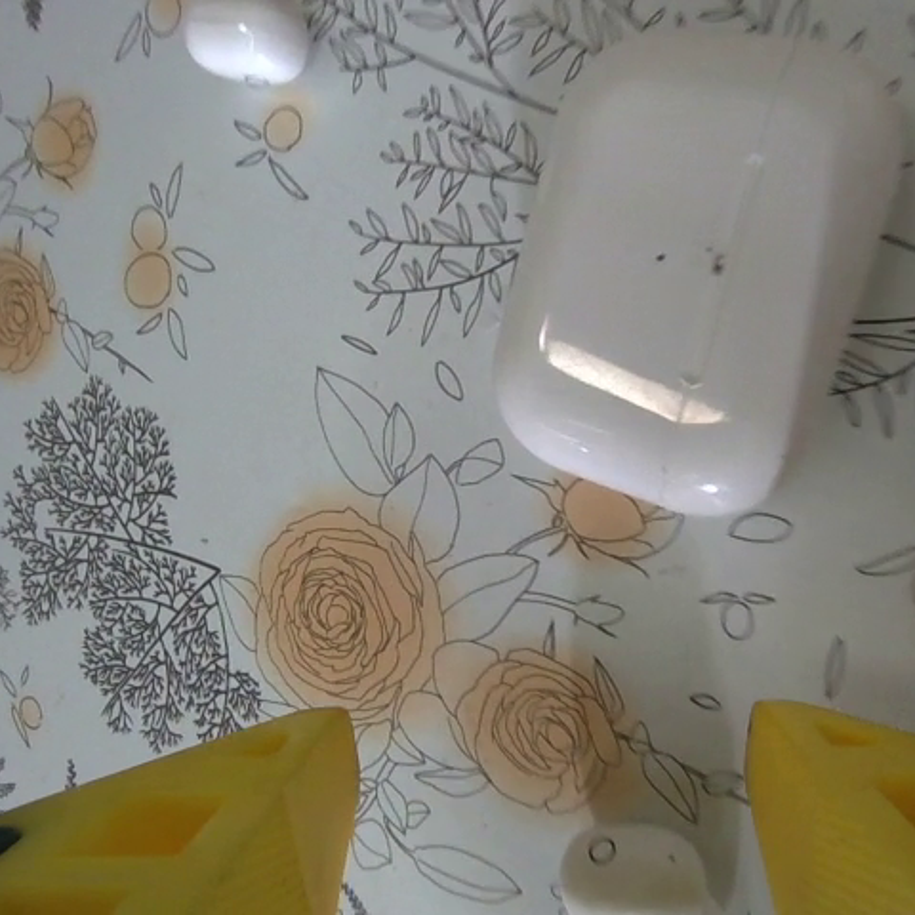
* **gripper-frame offset to the small white earbud:** Right 0.011 meters; down 0.026 meters; back 0.001 meters
* **depth at the closed white case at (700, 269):** 0.087 meters
* **lateral gap from the fingertips to the closed white case:** Right 0.017 meters
